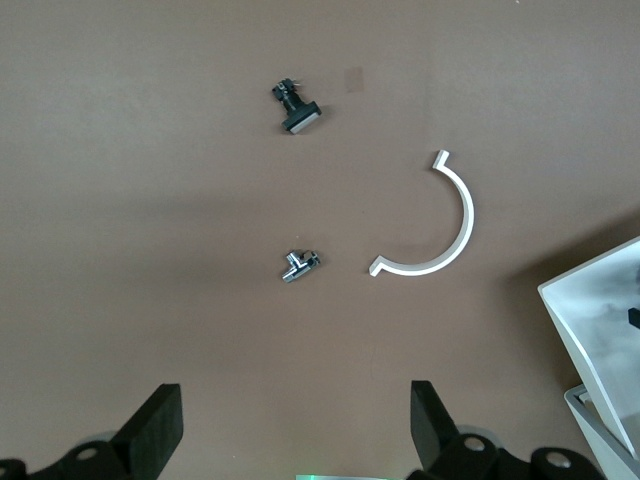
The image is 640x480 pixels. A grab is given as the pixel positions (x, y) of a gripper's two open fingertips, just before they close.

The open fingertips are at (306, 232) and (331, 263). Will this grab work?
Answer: No

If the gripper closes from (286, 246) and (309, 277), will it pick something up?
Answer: Yes

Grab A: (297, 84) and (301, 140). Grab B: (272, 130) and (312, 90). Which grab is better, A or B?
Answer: B

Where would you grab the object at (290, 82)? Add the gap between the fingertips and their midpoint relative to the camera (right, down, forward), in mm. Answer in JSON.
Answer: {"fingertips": [[279, 115], [308, 93]], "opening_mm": 46, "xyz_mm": [-38, -182, 505]}

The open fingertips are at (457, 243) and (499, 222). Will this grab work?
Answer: No

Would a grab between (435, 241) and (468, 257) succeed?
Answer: Yes

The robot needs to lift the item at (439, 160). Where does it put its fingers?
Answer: [[448, 237], [467, 247]]

